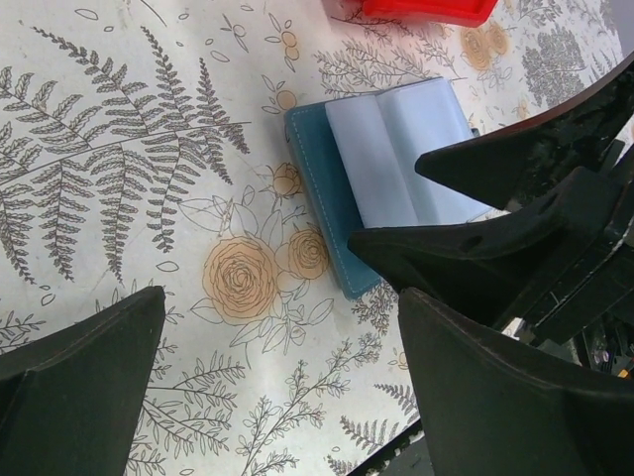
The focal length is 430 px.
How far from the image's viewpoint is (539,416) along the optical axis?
0.07 metres

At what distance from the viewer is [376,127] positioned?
0.25 m

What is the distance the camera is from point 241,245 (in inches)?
7.80

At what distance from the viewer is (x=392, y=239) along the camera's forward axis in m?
0.19

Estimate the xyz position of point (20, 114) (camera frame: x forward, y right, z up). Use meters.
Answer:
(0.149, -0.109, 0.045)

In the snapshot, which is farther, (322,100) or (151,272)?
(322,100)

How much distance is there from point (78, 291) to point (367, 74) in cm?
20.7

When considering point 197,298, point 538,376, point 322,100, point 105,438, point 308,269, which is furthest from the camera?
point 322,100

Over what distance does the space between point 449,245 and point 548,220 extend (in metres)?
0.04

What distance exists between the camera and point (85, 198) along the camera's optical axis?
0.16m

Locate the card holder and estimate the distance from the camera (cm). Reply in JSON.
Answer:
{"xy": [363, 169], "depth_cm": 23.3}

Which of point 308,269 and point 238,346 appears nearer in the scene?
point 238,346

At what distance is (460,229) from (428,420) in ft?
0.25

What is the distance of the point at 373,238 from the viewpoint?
199mm

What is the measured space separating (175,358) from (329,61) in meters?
0.18

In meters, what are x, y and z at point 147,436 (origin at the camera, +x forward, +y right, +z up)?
(0.161, -0.067, -0.078)

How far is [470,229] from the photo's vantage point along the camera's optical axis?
162 mm

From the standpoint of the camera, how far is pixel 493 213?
33.7 centimetres
